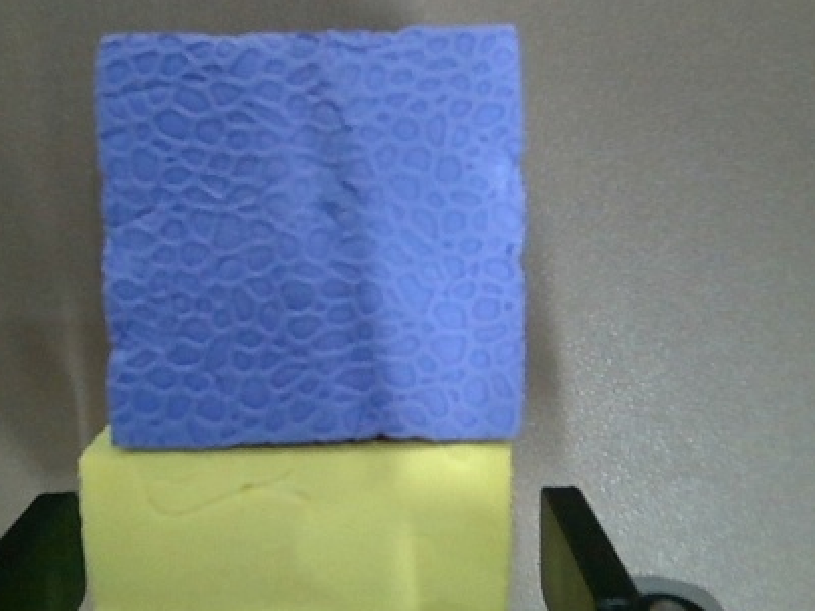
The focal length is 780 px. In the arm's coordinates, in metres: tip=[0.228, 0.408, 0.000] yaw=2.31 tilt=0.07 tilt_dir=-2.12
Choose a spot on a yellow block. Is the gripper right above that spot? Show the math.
Yellow block: pixel (281, 571)
Going straight down, the gripper lands at: (311, 501)
Gap right in the picture ≈ 0.000 m
Gap up in the picture ≈ 0.011 m (measured parallel to the ground, though from here the point appears below the landing spot)
Picture right, in the arm's axes = (cos(yaw), sin(yaw)) = (cos(2.31), sin(2.31)) = (-0.674, 0.739)
Picture up, in the arm's axes = (-sin(yaw), cos(yaw)) = (-0.739, -0.674)
Move = gap right × picture right + gap up × picture up = 0.000 × (-0.674, 0.739) + 0.011 × (-0.739, -0.674) = (-0.008, -0.007) m
Target = tip + move = (0.228, 0.408) + (-0.008, -0.007) = (0.220, 0.401) m
Distance to move = √((-0.008)² + (-0.007)²) = 0.011 m
Lined up (within 0.02 m)? 0.011 < 0.02, so yes
